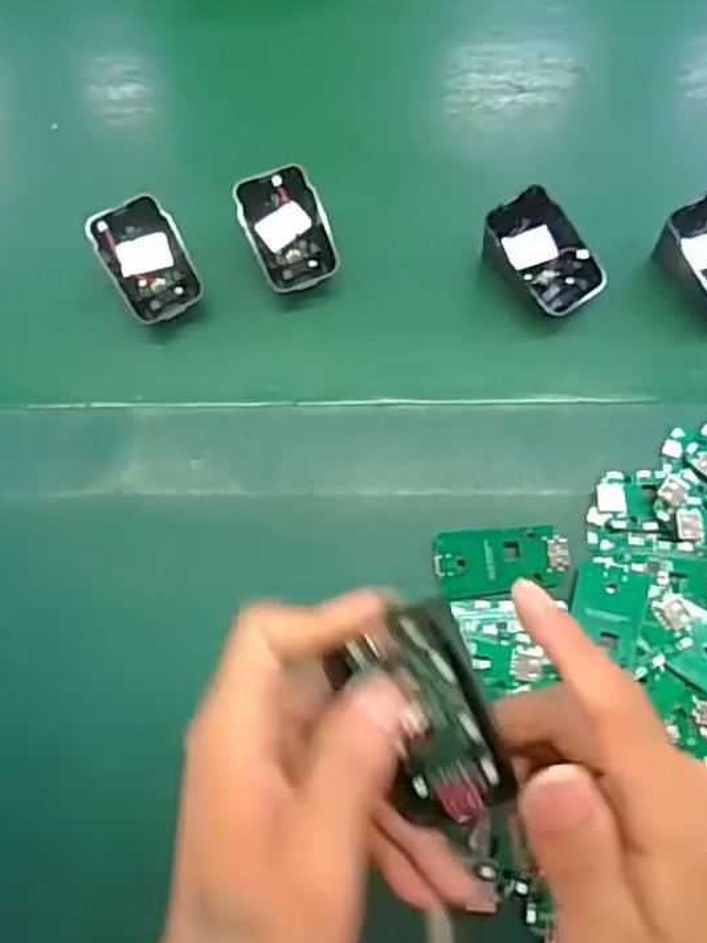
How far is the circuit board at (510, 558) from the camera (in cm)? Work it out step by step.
Opposite edges: (433, 567), (571, 557)
Physical size ≈ 6.8 cm
Size in the image = sqrt((571 - 433)^2 + (567 - 557)^2) = 138 px
Focal length ≈ 770 px
Depth = focal length * physical size / size in the image = 770 * 6.8 / 138 = 37.9 cm
